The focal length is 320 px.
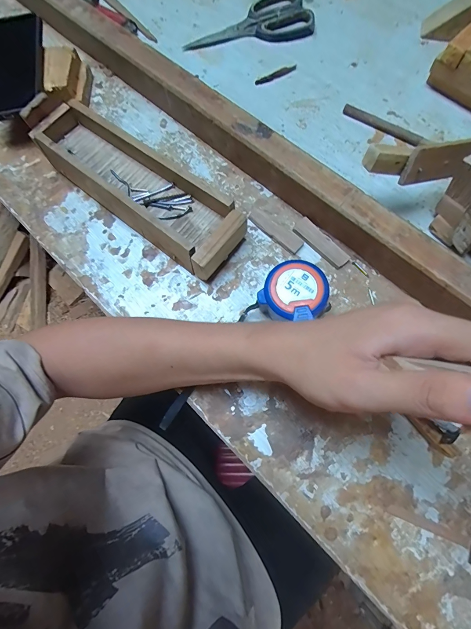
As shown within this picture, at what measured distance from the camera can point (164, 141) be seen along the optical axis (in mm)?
414

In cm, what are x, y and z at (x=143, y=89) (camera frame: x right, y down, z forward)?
(-12.8, -31.3, 43.9)

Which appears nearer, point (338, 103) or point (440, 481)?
point (440, 481)

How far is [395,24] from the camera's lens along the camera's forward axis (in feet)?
1.567

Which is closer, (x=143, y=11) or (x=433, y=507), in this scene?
(x=433, y=507)

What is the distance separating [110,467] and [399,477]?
34.3 centimetres

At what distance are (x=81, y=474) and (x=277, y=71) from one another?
1.935ft

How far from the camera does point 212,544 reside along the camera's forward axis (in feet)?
1.278

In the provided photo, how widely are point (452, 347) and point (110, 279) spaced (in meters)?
0.318

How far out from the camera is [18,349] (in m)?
0.266

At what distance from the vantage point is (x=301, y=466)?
28.3 cm

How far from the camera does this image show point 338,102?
42.4 centimetres

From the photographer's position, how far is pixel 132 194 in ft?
1.167

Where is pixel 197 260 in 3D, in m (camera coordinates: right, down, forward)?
(-0.036, -0.051, 0.300)

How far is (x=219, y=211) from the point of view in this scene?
0.327 meters

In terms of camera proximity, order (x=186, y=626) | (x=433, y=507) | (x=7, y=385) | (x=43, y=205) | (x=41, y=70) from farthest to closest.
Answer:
(x=41, y=70)
(x=43, y=205)
(x=186, y=626)
(x=433, y=507)
(x=7, y=385)

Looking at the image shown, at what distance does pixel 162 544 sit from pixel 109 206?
0.391m

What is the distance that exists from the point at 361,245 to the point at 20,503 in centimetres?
37.8

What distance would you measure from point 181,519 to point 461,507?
1.033 ft

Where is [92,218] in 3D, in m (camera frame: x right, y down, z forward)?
(-0.170, -0.114, 0.377)

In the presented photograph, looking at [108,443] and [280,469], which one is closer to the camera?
[280,469]

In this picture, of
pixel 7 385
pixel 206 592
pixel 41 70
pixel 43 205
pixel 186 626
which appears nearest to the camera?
pixel 7 385

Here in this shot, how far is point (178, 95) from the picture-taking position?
0.378 meters
